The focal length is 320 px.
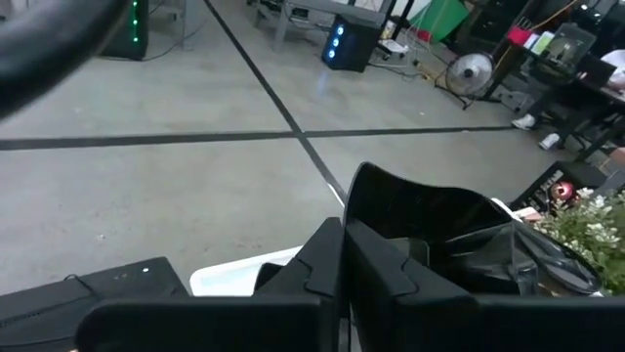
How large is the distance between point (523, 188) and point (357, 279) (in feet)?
10.21

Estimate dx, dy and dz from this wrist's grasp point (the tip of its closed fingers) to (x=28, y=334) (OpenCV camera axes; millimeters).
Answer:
(-502, 248, 430)

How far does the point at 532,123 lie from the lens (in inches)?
140.04

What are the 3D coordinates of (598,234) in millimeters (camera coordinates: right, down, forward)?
(313, 60, 345)

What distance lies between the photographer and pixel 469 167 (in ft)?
8.50

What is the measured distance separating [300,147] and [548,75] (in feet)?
9.58

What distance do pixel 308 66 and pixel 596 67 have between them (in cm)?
265.5

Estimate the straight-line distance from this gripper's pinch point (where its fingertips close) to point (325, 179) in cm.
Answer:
178.4

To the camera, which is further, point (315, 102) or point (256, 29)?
point (256, 29)

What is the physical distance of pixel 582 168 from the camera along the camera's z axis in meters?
1.98

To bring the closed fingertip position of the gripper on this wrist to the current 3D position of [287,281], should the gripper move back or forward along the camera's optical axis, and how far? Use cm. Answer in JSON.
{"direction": "back", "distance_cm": 4.6}

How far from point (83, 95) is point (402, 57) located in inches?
138.33

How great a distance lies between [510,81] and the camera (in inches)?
150.92

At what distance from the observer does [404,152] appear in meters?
2.44

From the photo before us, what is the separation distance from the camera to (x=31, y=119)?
1.51 metres

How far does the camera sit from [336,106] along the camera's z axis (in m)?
2.63

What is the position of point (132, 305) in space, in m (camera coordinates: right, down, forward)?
(-0.020, 0.014, 0.035)

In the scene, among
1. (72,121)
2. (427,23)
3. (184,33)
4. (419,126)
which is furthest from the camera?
(427,23)

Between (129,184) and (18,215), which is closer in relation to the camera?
(18,215)

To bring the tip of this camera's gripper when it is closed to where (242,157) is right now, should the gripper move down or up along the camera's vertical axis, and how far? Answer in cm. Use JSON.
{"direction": "up", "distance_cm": 14.1}

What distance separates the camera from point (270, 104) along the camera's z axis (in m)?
2.33

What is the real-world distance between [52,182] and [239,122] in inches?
40.29

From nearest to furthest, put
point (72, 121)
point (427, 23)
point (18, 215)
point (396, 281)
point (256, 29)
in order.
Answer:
point (396, 281) < point (18, 215) < point (72, 121) < point (256, 29) < point (427, 23)

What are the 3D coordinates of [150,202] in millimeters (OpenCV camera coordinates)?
(-730, 105, 1403)

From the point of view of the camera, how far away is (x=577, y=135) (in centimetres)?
329.8

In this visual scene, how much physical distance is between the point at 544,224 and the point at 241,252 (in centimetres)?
117.9

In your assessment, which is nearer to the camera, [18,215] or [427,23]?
[18,215]
